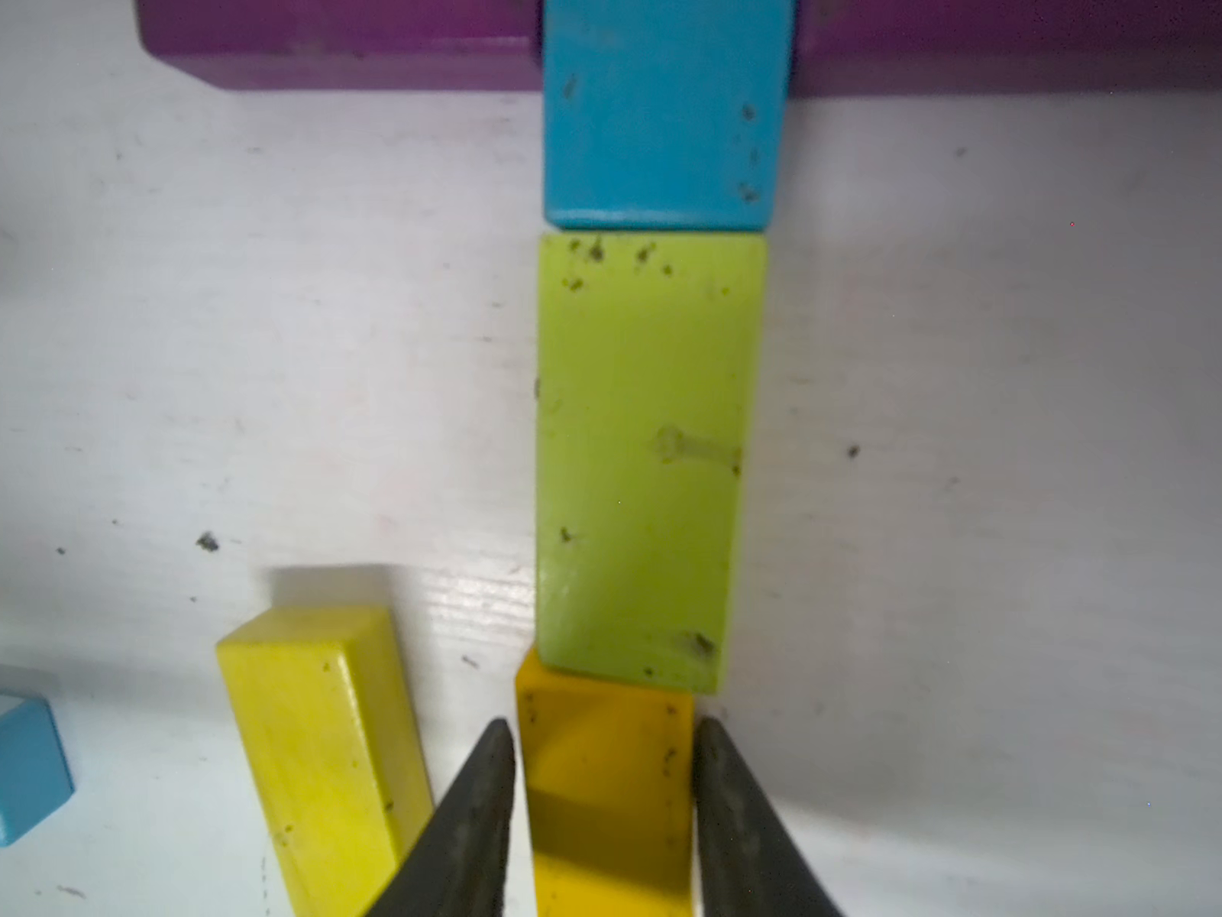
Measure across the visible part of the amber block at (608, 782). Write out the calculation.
True size: about 2.7 cm
Endpoints: (526, 782), (690, 782)
Size in the image = 690 - 526 = 164 px
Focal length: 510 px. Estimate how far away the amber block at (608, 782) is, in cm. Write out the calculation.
Depth = focal length * true size / size in the image = 510 * 2.7 / 164 = 8.4 cm
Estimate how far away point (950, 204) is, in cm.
7.1
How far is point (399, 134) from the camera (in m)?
0.081
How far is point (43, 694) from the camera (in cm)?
12.8
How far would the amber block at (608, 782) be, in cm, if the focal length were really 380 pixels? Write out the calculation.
Depth = focal length * true size / size in the image = 380 * 2.7 / 164 = 6.3 cm
